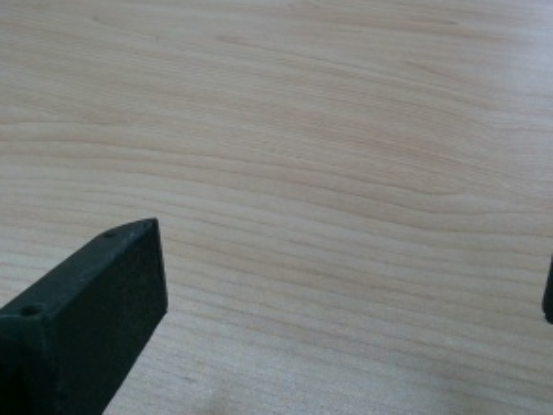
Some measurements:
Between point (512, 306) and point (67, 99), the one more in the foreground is point (512, 306).
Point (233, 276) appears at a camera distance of fourteen centimetres.
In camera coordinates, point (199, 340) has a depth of thirteen centimetres.
